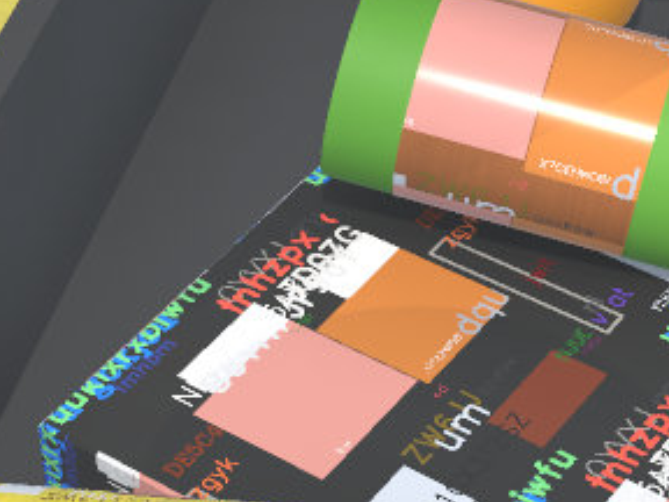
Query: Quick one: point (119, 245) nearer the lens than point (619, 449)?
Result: no
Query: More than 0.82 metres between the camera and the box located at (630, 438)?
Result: no
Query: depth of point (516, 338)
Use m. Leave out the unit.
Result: 0.534
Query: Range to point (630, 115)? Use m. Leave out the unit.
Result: 0.519
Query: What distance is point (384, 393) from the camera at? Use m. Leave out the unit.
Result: 0.522
